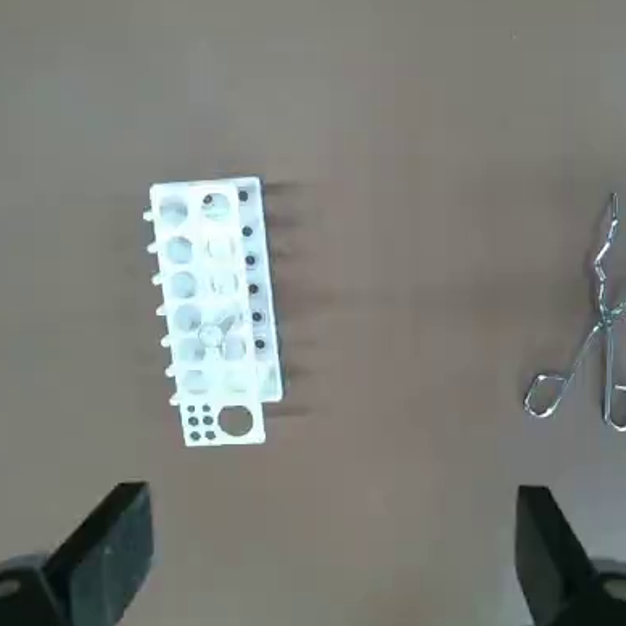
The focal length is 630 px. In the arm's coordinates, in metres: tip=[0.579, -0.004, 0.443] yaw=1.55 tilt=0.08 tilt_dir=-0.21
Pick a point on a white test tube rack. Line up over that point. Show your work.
White test tube rack: at (214, 311)
Where the gripper would land: (377, 249)
Gap right in the image ≈ -0.131 m
Gap up in the image ≈ -0.038 m
Image right, in the arm's axes = (cos(yaw), sin(yaw)) = (cos(1.55), sin(1.55)) = (0.021, 1.000)
Image up, in the arm's axes = (-sin(yaw), cos(yaw)) = (-1.000, 0.021)
Move = gap right × image right + gap up × image up = -0.131 × (0.021, 1.000) + (-0.038) × (-1.000, 0.021) = (0.035, -0.132) m
Goal = tip + move = (0.579, -0.004) + (0.035, -0.132) = (0.614, -0.136) m
Distance to move = √(0.035² + (-0.132)²) = 0.137 m
Lined up before the move (within 0.02 m)? 0.137 ≥ 0.02, so no
